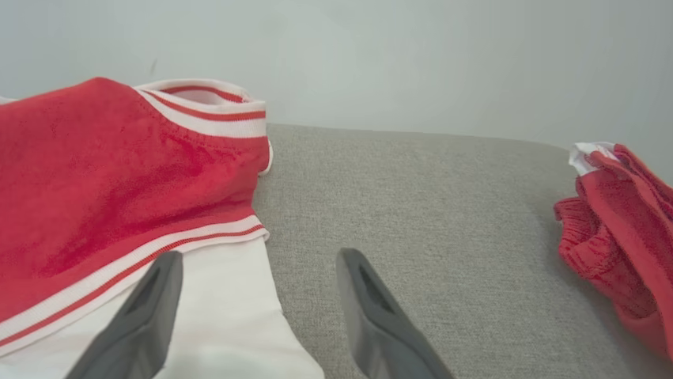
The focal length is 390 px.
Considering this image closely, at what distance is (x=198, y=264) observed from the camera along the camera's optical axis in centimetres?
18.4

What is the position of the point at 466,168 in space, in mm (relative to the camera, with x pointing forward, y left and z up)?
(339, -103, 16)

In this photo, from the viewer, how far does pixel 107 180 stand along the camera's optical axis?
0.555ft

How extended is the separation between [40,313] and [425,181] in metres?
0.256

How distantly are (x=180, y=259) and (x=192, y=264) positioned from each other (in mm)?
86

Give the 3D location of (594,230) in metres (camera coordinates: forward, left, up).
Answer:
(0.237, -0.143, -0.024)

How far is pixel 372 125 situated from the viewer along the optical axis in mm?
552

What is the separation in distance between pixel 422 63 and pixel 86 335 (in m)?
0.484

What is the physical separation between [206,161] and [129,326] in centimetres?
13.2

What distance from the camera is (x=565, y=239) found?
23.9 centimetres

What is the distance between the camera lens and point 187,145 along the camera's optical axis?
0.637ft

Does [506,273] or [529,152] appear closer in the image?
[506,273]

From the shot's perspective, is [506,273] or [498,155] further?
[498,155]

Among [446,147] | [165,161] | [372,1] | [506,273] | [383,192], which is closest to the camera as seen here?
[165,161]

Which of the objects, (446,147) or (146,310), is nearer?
(146,310)

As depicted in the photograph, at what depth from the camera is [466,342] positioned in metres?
0.182

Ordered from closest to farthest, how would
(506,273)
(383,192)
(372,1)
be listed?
(506,273)
(383,192)
(372,1)

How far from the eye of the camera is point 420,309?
19.3 cm

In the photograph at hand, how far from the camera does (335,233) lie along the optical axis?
230 millimetres

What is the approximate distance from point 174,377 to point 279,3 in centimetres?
44.0

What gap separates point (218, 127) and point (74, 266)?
0.098 meters

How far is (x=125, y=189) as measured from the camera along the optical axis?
0.571 ft

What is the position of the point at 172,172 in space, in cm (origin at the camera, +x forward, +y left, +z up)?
(18.7, 8.1, 1.0)
